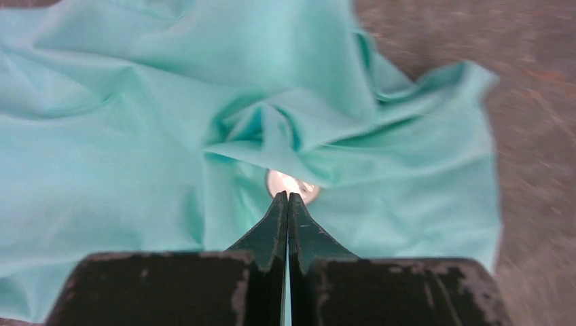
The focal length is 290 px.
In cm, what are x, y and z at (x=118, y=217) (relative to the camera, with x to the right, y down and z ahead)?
(-13.4, 4.1, 22.4)

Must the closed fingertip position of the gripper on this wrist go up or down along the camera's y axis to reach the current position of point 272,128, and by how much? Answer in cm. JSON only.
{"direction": "up", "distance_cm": 4.0}

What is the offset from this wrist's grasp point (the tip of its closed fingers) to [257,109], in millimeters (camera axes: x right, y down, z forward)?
(-20, -53, 33)

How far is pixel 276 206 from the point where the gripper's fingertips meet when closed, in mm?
28

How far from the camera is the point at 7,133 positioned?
0.232m

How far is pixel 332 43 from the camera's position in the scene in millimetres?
196

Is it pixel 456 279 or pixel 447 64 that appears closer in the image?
pixel 456 279

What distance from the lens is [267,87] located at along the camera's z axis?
0.215m

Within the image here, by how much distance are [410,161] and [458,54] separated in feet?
0.307

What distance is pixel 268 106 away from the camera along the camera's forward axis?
0.177 m

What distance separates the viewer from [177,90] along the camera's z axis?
184mm

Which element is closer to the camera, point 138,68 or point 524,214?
point 138,68

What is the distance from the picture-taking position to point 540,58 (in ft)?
0.727

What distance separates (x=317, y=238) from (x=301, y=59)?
0.154 metres

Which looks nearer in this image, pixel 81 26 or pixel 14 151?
pixel 81 26

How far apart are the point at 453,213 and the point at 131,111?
10.15 inches

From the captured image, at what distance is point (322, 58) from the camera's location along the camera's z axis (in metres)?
0.201

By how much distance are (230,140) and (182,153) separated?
0.060 metres

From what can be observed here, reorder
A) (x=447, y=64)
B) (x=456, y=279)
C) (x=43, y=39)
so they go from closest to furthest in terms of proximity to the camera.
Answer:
(x=456, y=279) → (x=43, y=39) → (x=447, y=64)

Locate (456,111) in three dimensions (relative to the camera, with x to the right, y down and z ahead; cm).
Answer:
(10.6, -3.4, 19.0)

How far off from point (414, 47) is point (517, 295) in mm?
216

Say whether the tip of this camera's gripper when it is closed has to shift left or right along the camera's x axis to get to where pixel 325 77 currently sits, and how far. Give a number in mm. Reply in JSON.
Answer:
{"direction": "right", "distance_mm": 24}

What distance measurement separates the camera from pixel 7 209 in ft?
0.780

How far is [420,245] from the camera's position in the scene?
0.743 feet

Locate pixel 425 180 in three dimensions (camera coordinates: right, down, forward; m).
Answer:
(0.101, 0.013, 0.222)

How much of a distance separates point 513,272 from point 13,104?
39.7 centimetres

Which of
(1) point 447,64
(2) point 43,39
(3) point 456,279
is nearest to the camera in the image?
(3) point 456,279
